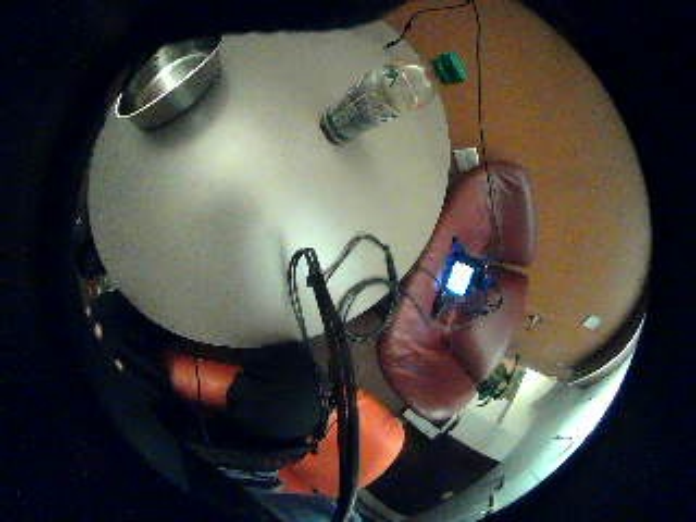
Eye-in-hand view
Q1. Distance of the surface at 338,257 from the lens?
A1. 0.274m.

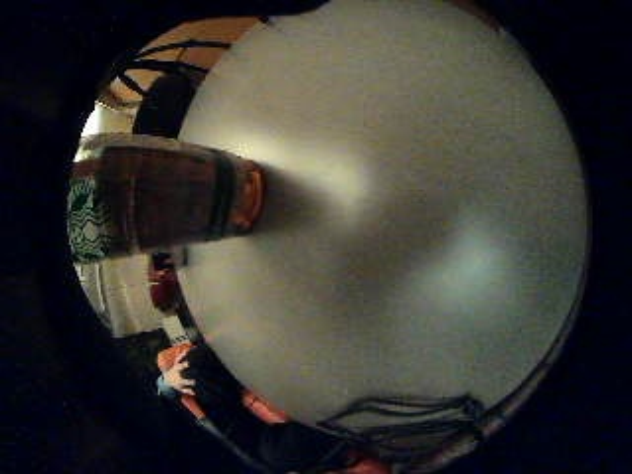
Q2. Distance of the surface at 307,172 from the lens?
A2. 0.076m.

